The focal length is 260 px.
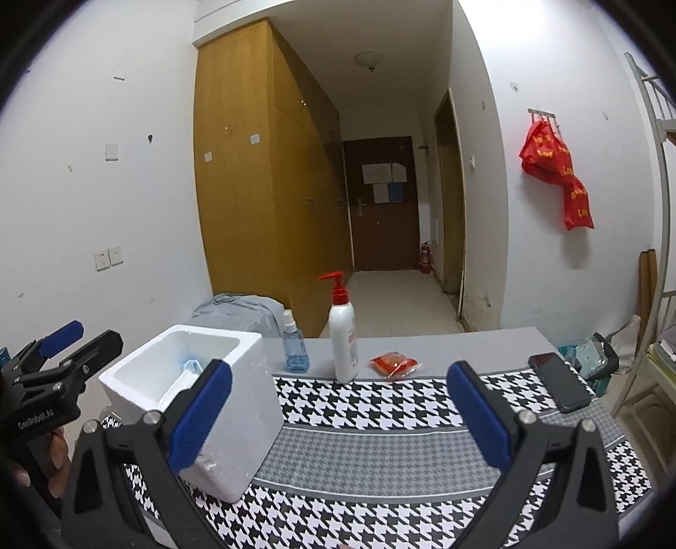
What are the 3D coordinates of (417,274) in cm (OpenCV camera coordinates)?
(116.6, -19.0, 370.7)

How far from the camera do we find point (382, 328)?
2.252m

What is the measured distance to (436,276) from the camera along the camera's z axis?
3.336m

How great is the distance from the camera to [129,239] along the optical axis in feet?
3.236

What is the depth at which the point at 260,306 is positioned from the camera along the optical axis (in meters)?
1.496

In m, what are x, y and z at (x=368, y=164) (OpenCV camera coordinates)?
(0.450, -1.850, 3.569)

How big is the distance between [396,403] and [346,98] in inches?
146.84

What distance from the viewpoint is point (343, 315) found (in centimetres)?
42.4

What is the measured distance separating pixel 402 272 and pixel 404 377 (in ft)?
11.527

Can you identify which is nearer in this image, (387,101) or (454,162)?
(454,162)

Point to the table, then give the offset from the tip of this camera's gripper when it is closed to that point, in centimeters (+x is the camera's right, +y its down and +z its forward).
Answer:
[421, 448], offset (11.2, 18.3, 16.0)

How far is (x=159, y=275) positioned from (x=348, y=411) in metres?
1.346

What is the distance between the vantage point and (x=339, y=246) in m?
3.149

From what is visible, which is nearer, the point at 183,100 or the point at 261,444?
the point at 261,444

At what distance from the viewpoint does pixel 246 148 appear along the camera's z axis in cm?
133.7

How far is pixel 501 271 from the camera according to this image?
126.2 cm

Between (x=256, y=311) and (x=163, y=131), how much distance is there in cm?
129.2

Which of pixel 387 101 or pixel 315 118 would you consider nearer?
pixel 315 118
